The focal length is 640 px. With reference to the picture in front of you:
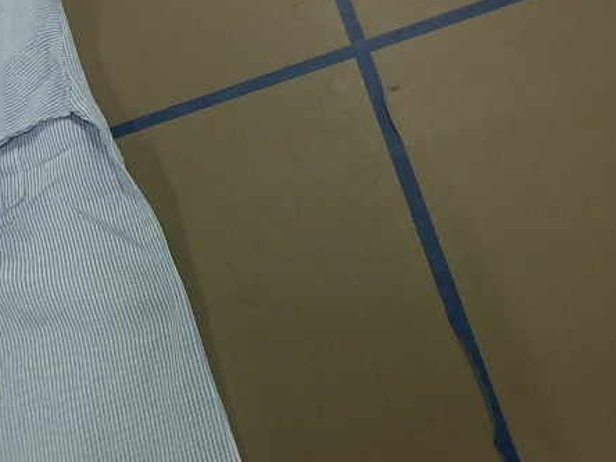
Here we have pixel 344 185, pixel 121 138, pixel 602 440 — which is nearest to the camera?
pixel 602 440

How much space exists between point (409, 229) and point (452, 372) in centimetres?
8.5

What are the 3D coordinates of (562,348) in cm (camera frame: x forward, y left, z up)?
(33.4, -13.2, -6.1)

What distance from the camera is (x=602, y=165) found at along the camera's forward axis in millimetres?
367

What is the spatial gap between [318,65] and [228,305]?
0.169 m

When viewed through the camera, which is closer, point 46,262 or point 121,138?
point 46,262

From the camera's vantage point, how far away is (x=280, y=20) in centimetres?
44.4

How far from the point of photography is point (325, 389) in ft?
1.137

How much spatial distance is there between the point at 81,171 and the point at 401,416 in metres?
0.255

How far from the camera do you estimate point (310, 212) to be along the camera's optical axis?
38.7 cm

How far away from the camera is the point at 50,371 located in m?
0.376

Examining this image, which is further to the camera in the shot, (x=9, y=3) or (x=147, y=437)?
(x=9, y=3)

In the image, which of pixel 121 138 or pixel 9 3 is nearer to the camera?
pixel 121 138

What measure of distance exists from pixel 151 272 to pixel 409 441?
17.9cm

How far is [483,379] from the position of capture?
33.5 centimetres

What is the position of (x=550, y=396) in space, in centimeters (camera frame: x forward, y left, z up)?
(32.6, -12.3, -8.4)

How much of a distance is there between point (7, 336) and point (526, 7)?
0.385 m

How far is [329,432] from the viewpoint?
1.109ft

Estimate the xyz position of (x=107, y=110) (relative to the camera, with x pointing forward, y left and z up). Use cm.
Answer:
(44.3, 13.8, 8.3)

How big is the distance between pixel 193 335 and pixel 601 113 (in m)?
0.269

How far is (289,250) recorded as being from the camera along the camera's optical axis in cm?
38.0

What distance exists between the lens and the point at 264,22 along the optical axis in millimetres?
445

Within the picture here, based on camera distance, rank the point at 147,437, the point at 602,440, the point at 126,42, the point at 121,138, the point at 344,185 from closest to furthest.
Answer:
the point at 602,440 < the point at 147,437 < the point at 344,185 < the point at 121,138 < the point at 126,42
